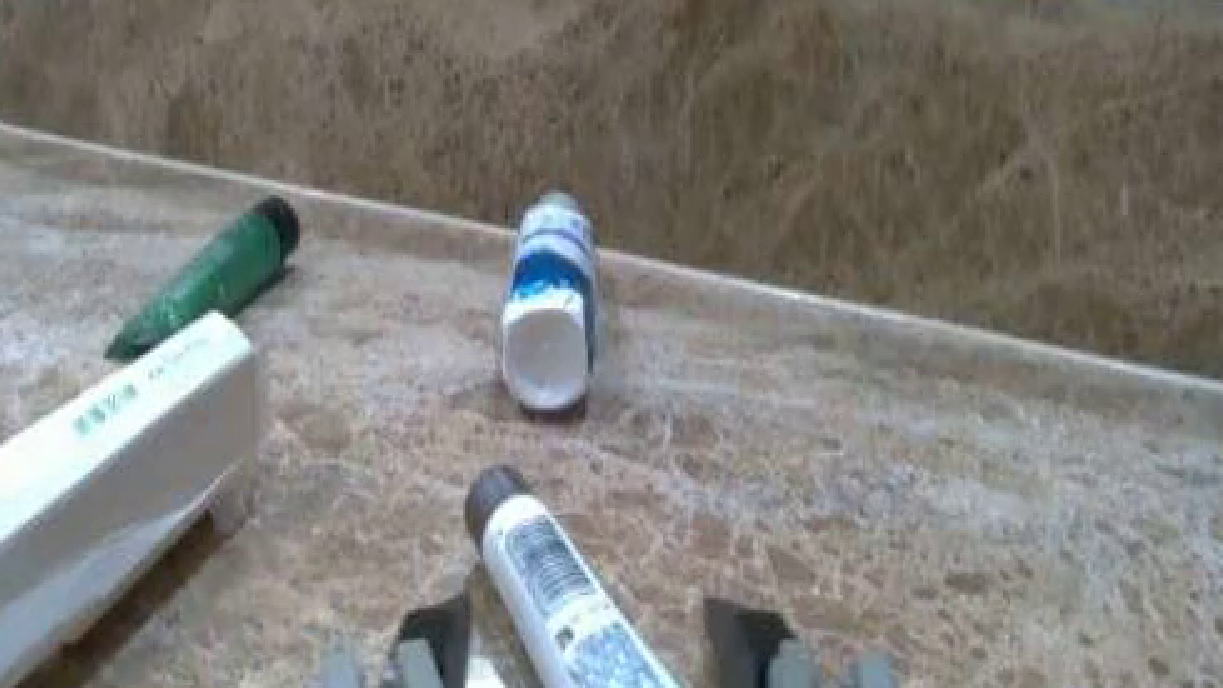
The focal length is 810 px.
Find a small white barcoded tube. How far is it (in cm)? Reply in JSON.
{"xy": [601, 674], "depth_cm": 19.3}
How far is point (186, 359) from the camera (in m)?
0.23
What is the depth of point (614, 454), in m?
0.30
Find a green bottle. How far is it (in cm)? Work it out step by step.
Pixel: (233, 268)
Endpoints: (129, 359), (294, 215)
Apparent span = sqrt((294 - 129)**2 + (359 - 215)**2) = 219 px
Real span ~ 9.7 cm
Distance = focal length * real span / apparent span = 810 * 9.7 / 219 = 35.9 cm
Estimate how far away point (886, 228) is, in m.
0.39
